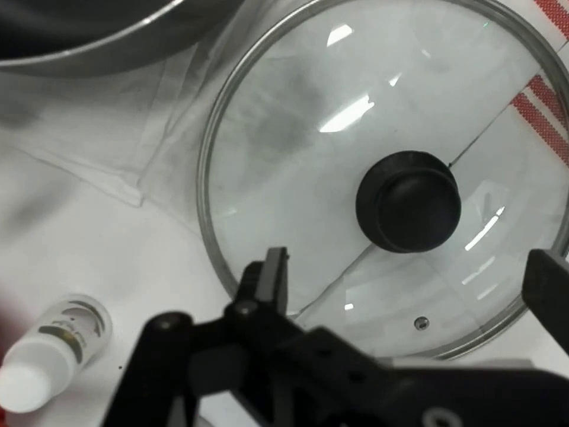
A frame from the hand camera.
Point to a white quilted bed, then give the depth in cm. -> I don't see the white quilted bed anywhere in the frame.
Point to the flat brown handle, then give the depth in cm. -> I can't tell, because I don't see any flat brown handle.
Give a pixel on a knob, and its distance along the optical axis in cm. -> 416,204, 22.8 cm
